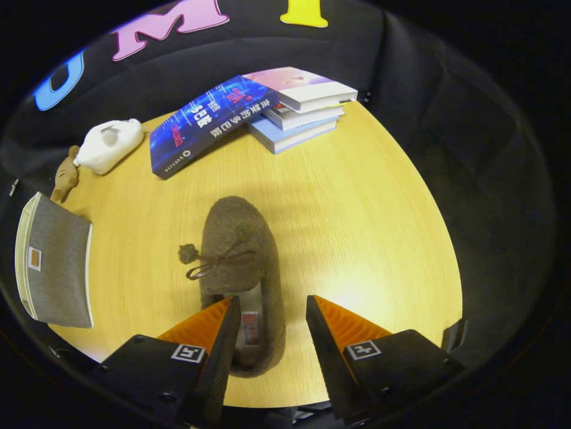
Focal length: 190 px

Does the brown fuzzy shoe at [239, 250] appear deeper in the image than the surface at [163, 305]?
nope
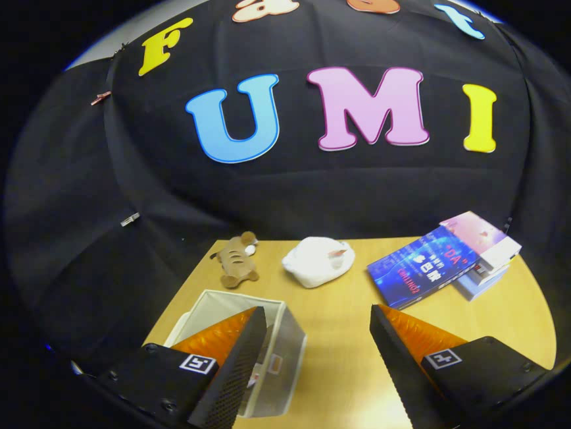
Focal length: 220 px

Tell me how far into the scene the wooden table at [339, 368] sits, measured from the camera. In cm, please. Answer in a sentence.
That's 33 cm.
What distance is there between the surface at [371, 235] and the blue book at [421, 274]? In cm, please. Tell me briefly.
About 35 cm, straight-line.
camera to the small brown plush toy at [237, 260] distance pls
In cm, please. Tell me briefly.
Maybe 66 cm.
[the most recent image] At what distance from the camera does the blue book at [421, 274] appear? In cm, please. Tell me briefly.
Close to 42 cm.
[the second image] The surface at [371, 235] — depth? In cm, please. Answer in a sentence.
It's 77 cm away.
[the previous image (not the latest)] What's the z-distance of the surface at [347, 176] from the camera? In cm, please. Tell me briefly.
Looks like 30 cm.
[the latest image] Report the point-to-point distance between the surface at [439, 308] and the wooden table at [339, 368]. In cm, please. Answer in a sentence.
They're about 28 cm apart.
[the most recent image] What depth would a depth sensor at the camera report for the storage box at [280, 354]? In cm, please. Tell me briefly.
Roughly 28 cm.
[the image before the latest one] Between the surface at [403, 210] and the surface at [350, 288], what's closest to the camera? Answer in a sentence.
I'd say the surface at [350, 288].
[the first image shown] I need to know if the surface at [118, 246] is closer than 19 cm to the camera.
nope
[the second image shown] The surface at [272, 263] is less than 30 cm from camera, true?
nope
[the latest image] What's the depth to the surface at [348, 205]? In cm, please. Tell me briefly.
Somewhere near 73 cm.
